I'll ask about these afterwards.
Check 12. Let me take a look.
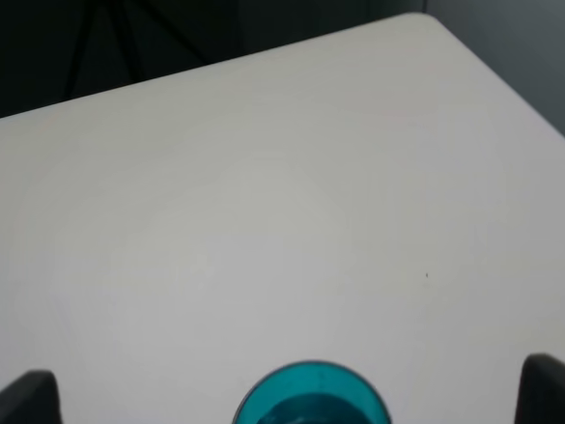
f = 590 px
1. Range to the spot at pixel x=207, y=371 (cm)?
Roughly 36.8cm from the viewpoint.
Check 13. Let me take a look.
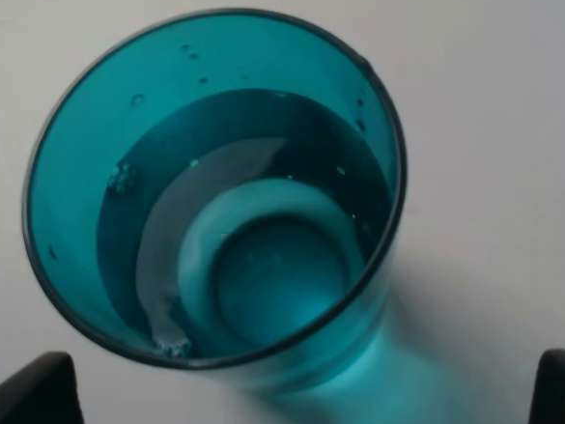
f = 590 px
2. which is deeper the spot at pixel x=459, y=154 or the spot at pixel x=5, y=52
That would be the spot at pixel x=5, y=52.
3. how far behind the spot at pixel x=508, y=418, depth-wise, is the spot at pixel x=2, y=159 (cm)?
5.3cm.
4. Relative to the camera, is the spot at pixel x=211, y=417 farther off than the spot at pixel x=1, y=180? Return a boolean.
False
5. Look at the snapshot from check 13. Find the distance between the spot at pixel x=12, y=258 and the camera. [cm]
Somewhere near 21.1cm.
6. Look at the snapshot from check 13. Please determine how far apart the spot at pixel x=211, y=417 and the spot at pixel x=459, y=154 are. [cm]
approx 11.6cm
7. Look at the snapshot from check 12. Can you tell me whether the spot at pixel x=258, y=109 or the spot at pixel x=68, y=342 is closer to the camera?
I'd say the spot at pixel x=68, y=342.
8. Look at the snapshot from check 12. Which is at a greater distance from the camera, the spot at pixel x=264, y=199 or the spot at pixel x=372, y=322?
The spot at pixel x=264, y=199 is further away.
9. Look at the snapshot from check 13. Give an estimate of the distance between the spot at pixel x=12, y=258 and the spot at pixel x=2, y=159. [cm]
Around 4.0cm.
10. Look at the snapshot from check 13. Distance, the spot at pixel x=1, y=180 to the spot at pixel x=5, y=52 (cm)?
Straight line: 5.6cm.
